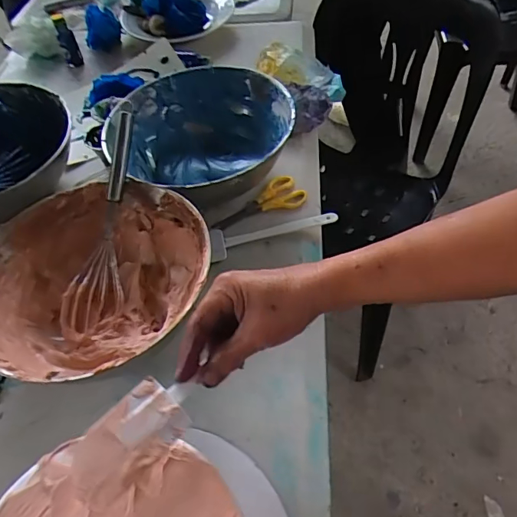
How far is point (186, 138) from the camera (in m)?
0.584
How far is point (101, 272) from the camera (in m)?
0.500
